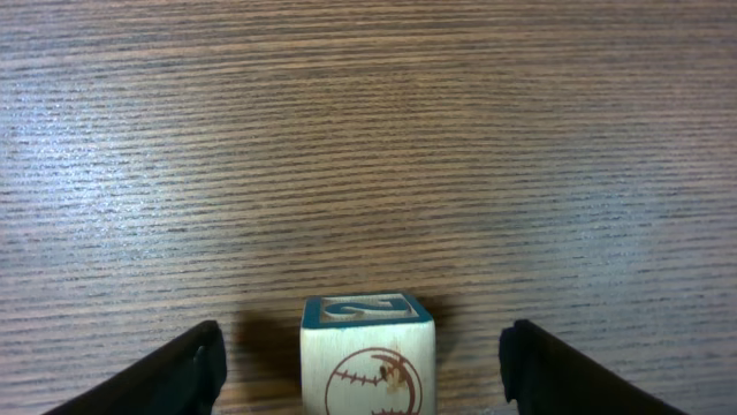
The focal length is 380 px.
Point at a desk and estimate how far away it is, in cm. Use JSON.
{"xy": [369, 138], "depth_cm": 10.9}
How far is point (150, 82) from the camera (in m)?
0.104
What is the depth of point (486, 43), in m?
0.113
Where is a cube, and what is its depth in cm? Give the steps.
Location: (369, 363)
Edges: (299, 353), (434, 353)
Size in pixels = 434 − 299 = 135 px
Physical size ≈ 2.9 cm
Distance from the camera = focal length × physical size ÷ size in pixels = 380 × 2.9 ÷ 135 = 8.2 cm
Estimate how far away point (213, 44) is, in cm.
10.6
